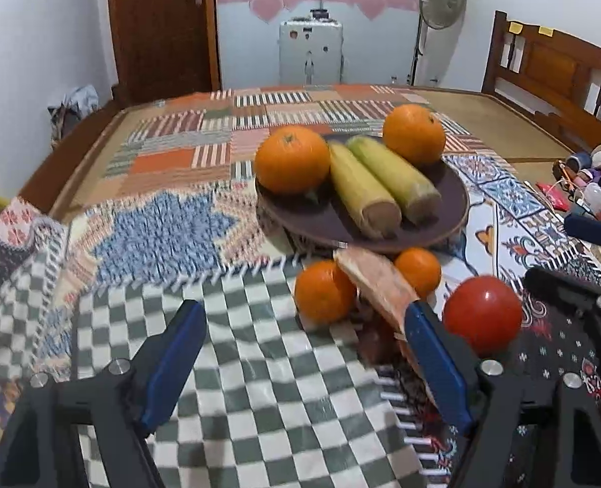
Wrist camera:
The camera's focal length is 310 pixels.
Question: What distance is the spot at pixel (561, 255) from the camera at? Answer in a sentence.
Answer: It's about 223 mm away.

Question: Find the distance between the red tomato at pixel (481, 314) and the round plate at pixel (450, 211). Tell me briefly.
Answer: Somewhere around 125 mm.

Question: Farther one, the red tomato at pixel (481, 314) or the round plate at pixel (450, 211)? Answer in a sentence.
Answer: The round plate lies farther out.

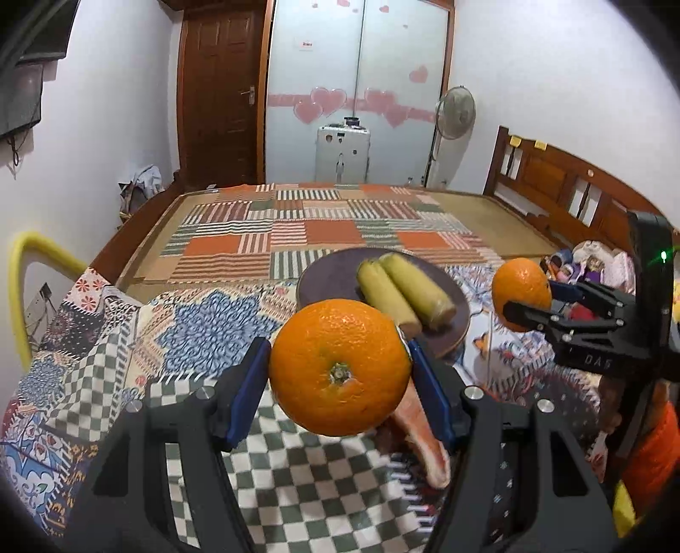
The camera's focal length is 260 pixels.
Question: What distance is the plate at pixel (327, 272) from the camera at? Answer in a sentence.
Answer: It's about 319 mm away.

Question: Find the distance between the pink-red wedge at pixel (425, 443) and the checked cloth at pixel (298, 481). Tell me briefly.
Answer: Somewhere around 91 mm.

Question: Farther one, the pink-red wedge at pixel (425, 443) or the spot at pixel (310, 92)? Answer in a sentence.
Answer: The spot at pixel (310, 92) lies farther out.

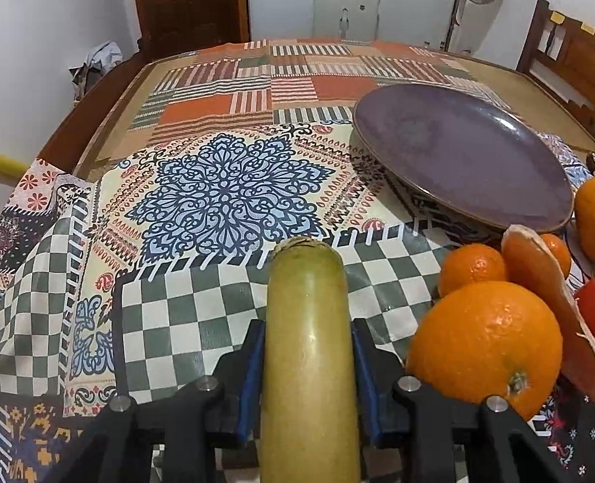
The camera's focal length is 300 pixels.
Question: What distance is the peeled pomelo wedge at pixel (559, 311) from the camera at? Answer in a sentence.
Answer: It's about 90 mm away.

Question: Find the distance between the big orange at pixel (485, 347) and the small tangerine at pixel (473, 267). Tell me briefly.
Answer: Somewhere around 50 mm.

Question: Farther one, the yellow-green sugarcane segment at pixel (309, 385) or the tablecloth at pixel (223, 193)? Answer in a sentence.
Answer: The tablecloth lies farther out.

